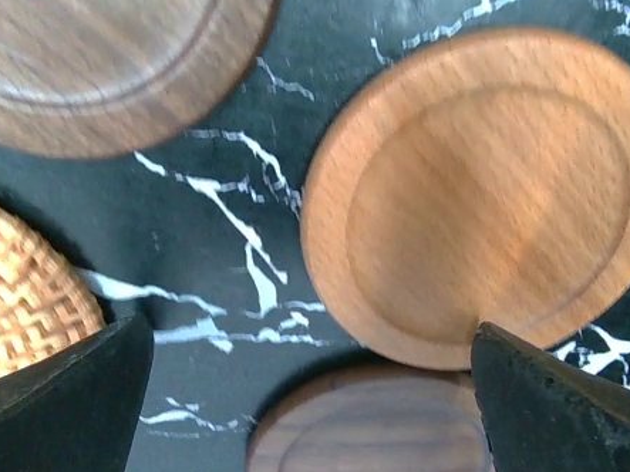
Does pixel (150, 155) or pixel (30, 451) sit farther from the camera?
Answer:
pixel (150, 155)
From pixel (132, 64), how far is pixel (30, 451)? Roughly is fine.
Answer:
7 centimeters
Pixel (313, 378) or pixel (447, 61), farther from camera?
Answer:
pixel (313, 378)
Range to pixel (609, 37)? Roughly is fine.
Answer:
12 centimeters
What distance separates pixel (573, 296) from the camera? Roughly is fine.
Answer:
15 centimeters
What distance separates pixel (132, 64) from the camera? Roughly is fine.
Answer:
11 centimeters
